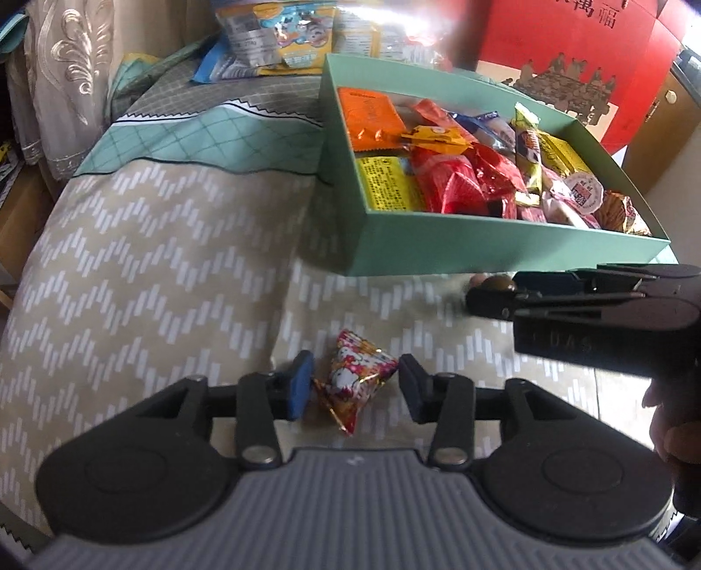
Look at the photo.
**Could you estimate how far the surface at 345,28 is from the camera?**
about 31.3 cm

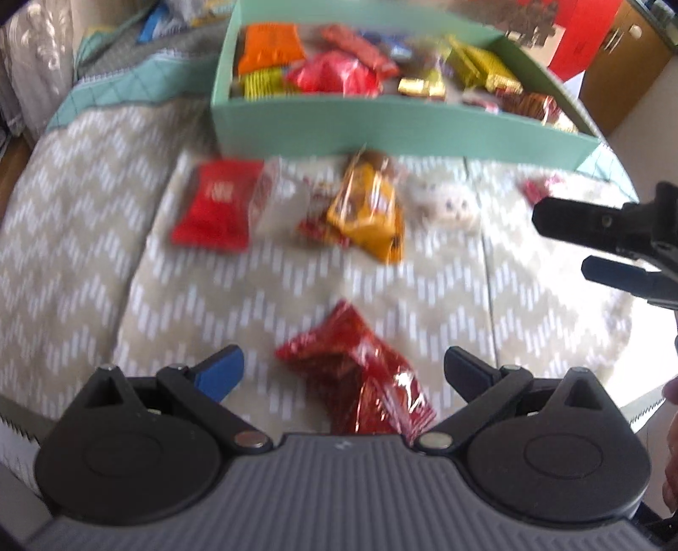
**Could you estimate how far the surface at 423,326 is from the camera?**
about 18.9 cm

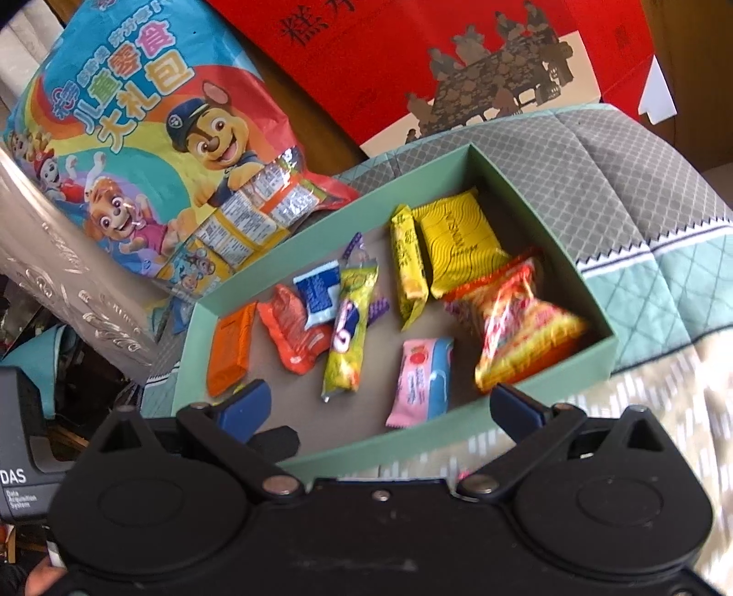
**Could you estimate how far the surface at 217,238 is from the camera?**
about 43.5 cm

